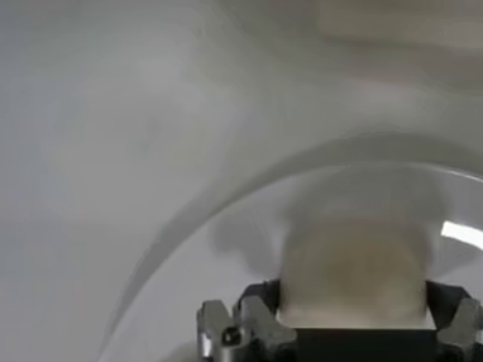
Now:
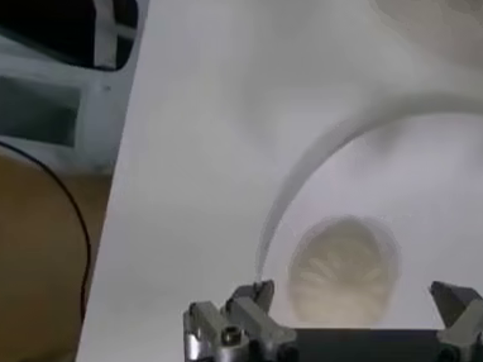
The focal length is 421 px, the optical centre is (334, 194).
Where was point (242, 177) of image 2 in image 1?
[60, 277]
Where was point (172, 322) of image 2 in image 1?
out of view
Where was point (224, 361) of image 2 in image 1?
on the gripper
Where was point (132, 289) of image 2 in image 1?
out of view
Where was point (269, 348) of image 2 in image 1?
on the gripper
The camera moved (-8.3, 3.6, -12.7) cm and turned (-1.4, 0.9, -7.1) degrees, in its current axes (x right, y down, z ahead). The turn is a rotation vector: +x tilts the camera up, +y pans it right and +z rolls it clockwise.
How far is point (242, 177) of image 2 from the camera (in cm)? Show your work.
In image 1: (60, 277)
Lens distortion: small
With the camera's turn undone = (60, 277) rotated by (1.4, -0.9, 7.1) degrees = (44, 232)
Parallax in x = 44 - 242 = -198 px
Pixels from centre = 44 - 334 = -290 px
Depth = (focal length * move right - pixels from centre * move ahead) / parallax = (421 * (-8.3) - (-290) * (-12.7)) / (-198) = (-3494.3 - 3683) / (-198) = -7177.3 / (-198) = 36.2 cm
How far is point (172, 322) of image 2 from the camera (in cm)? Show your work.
In image 1: out of view, so can't triangulate
Estimated depth: about 34.7 cm
